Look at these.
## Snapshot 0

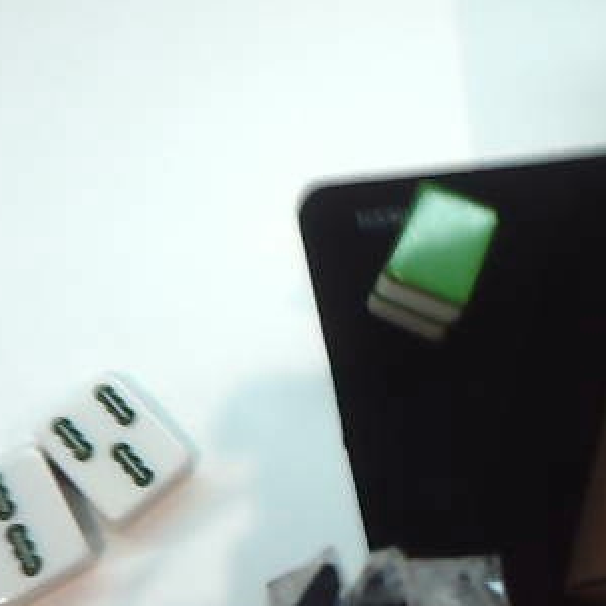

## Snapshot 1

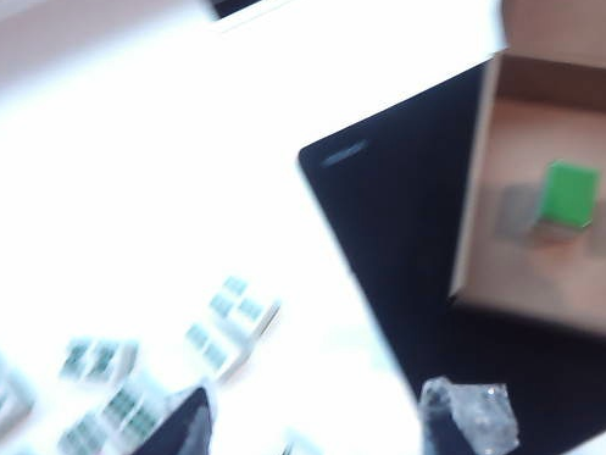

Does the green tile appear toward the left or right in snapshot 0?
Right.
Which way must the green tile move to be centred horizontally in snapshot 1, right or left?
Left.
